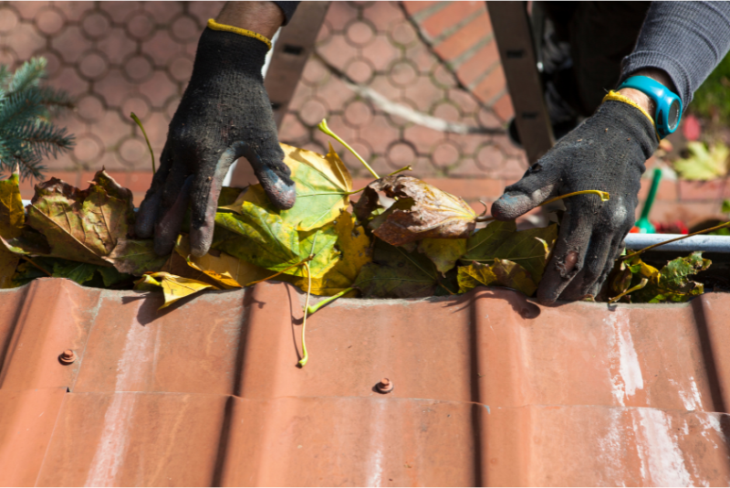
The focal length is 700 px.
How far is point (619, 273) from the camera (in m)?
0.633
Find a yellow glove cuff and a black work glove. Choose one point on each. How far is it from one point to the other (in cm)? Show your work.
Yellow glove cuff: pixel (238, 31), depth ≈ 69.5 cm
Black work glove: pixel (215, 142), depth ≈ 64.9 cm
Offset in the image plane ≈ 11.8 cm
Depth offset = 69.5 − 64.9 = 4.6 cm
Distance = √(offset in the image plane² + depth offset²) = √(11.8² + 4.6²) = 12.7 cm
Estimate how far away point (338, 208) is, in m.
0.639
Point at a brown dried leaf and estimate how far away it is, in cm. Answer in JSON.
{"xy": [420, 214], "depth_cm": 59.0}
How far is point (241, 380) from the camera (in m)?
0.554
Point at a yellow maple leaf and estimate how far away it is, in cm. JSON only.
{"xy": [310, 189], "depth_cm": 64.3}
